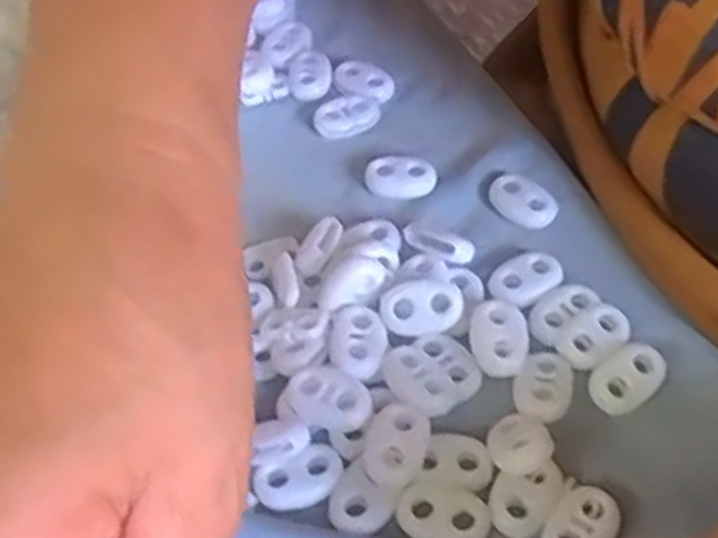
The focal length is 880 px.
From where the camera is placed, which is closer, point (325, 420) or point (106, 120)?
point (106, 120)

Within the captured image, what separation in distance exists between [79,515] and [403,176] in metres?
0.161

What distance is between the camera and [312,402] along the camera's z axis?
223 millimetres

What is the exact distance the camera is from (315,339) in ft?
0.771

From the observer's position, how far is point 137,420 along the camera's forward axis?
0.153m

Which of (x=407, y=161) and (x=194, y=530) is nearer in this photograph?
(x=194, y=530)

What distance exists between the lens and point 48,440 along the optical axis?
0.471 feet

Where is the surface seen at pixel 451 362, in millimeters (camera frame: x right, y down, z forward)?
(25, 25, 235)

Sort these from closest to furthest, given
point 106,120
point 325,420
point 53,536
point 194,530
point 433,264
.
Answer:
point 53,536
point 194,530
point 106,120
point 325,420
point 433,264

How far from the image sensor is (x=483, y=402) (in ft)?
0.756

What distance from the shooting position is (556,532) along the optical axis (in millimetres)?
206

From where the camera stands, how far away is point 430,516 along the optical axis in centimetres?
21.0

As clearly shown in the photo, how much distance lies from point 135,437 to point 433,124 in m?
0.177

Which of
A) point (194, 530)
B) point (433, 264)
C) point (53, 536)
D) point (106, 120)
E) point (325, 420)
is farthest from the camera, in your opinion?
point (433, 264)

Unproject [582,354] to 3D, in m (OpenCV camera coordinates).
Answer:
(0.060, 0.023, 0.235)

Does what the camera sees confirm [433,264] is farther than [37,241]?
Yes

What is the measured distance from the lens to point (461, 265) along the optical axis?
25.4 cm

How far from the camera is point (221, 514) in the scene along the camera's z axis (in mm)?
167

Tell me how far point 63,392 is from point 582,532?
124 millimetres

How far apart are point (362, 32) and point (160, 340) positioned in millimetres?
206

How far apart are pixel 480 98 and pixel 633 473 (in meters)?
0.144

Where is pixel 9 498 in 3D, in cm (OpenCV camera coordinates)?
(-5.4, 3.6, 13.9)

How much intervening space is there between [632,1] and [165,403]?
14.7cm
